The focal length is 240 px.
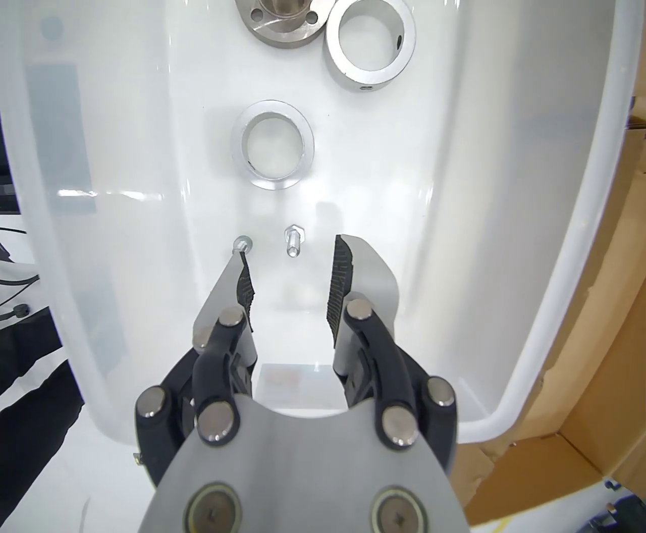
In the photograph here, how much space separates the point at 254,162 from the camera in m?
0.16

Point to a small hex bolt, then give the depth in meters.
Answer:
(293, 241), 0.178 meters

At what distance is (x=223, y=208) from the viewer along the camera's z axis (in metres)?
0.17

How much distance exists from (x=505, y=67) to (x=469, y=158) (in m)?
0.06

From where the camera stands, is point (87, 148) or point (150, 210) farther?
point (150, 210)

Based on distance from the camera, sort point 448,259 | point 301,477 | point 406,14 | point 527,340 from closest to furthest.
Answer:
point 301,477
point 527,340
point 406,14
point 448,259

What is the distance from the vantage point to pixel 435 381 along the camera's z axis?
0.07 meters

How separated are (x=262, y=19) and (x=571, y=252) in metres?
0.18

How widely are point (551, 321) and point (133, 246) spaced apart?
0.22 metres

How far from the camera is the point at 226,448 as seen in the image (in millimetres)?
53

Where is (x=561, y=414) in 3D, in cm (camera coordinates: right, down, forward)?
(30.5, 18.6, 25.7)

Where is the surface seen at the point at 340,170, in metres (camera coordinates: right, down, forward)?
(0.021, -0.060, 0.164)

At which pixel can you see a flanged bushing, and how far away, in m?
[284, 21], 0.124 m

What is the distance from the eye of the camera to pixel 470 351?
137 millimetres

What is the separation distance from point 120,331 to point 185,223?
7.8 cm

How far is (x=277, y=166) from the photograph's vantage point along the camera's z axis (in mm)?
162

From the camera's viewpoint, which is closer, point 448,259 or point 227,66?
point 227,66

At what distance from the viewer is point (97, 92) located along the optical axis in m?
0.11

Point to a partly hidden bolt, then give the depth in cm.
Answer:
(241,244), 17.6 cm

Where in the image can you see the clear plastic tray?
(599,201)

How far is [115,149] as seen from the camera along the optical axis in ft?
0.42
